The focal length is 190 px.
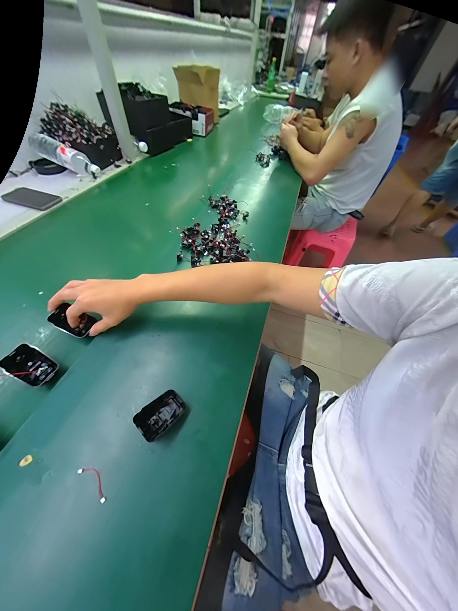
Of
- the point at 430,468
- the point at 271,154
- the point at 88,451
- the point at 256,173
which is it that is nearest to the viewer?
the point at 430,468

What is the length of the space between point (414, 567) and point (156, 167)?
130.8cm

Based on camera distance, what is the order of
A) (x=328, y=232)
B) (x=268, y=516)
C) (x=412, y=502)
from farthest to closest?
1. (x=328, y=232)
2. (x=268, y=516)
3. (x=412, y=502)

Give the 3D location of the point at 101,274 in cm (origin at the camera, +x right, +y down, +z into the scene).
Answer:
(-65.7, -16.2, 99.7)

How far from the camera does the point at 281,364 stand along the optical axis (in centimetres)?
49.1

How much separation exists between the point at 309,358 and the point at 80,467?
1.138m

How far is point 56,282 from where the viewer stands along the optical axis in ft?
2.799

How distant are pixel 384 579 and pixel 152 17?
1876 millimetres

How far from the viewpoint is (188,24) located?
1248mm

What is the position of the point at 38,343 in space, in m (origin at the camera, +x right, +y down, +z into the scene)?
(-0.346, 0.069, 0.350)

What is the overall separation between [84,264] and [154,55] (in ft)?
3.671

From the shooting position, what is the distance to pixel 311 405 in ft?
1.401

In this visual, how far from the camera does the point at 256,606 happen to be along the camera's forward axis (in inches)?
11.37

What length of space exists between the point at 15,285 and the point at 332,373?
1.511 metres

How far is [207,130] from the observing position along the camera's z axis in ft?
3.619

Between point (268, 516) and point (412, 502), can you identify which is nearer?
point (412, 502)

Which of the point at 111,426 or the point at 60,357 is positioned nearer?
the point at 111,426

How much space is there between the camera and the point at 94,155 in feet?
2.323

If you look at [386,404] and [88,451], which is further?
[88,451]

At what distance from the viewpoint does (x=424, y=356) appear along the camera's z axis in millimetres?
186

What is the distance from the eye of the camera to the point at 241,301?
1.151ft

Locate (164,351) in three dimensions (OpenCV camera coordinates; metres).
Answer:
(-0.119, 0.086, 0.358)

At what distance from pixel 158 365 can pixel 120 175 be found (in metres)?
0.897
